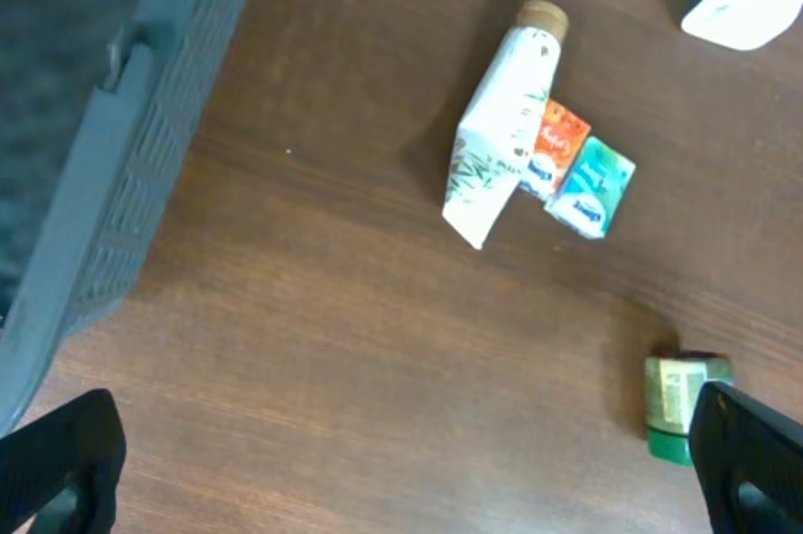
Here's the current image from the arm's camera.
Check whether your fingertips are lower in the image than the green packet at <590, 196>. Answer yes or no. yes
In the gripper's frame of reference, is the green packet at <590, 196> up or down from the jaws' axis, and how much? down 12.9 centimetres
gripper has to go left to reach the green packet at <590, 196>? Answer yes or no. no
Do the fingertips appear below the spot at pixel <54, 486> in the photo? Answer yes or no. no
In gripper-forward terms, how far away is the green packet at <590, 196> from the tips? 37.7 centimetres
